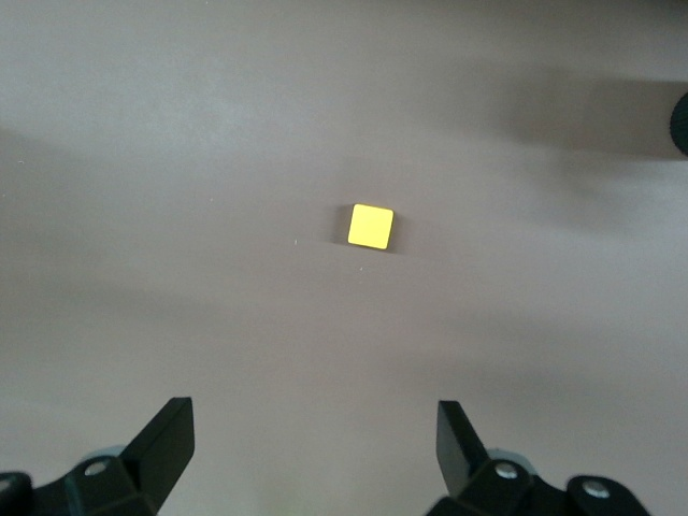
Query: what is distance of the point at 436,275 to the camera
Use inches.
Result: 22.6 inches.
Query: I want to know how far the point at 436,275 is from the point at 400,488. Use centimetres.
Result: 33.1 centimetres.
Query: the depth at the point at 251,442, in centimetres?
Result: 62.8 centimetres.
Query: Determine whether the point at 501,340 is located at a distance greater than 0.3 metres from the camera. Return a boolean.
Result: True
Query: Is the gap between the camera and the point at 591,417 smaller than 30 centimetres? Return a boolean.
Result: False
